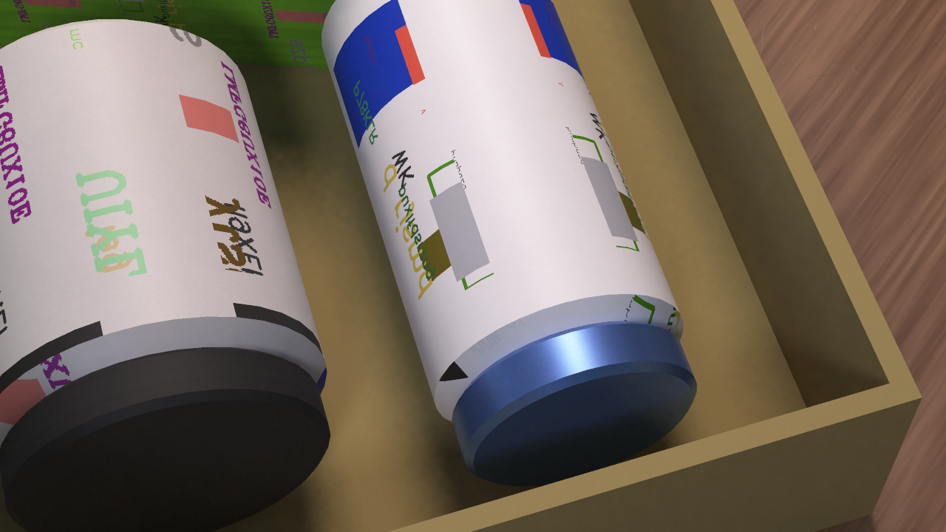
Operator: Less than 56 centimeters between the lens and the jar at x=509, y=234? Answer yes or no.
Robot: yes
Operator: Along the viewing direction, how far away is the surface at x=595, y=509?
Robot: 40.7 centimeters
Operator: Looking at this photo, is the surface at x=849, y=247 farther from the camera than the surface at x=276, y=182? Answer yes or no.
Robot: no
